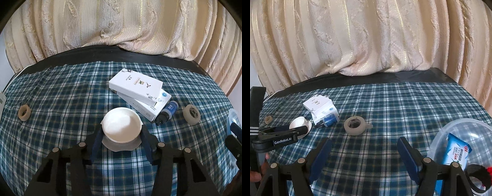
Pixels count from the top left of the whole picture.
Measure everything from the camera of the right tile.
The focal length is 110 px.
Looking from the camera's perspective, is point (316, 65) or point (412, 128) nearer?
point (412, 128)

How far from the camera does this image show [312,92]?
0.366 m

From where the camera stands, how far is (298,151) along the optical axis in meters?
0.160

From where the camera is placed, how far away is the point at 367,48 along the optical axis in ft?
1.344

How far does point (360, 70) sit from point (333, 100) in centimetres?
18.0

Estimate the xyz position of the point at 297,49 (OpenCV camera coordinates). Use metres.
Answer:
(-0.352, -0.252, 0.402)

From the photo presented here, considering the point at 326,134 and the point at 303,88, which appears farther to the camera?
the point at 303,88

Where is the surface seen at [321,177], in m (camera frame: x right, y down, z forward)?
(-0.076, 0.122, 0.120)

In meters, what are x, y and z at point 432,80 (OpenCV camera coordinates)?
(0.223, -0.069, 0.340)

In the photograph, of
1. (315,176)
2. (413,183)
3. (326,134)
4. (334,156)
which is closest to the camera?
(315,176)

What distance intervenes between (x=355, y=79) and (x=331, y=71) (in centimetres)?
13.7

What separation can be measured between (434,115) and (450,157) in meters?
0.113

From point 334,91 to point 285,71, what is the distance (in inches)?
16.71

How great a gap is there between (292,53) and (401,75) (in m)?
0.533

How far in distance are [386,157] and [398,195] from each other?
6.4cm

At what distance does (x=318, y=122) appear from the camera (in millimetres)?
207

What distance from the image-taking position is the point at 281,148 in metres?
0.162

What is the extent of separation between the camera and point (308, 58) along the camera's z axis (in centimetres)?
42.5

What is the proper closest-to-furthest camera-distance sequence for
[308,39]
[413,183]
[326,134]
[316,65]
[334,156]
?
[413,183] → [334,156] → [326,134] → [308,39] → [316,65]

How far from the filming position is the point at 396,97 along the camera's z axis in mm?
275

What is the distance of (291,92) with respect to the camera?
405mm

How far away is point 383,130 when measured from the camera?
190 mm

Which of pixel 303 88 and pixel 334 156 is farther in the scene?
pixel 303 88
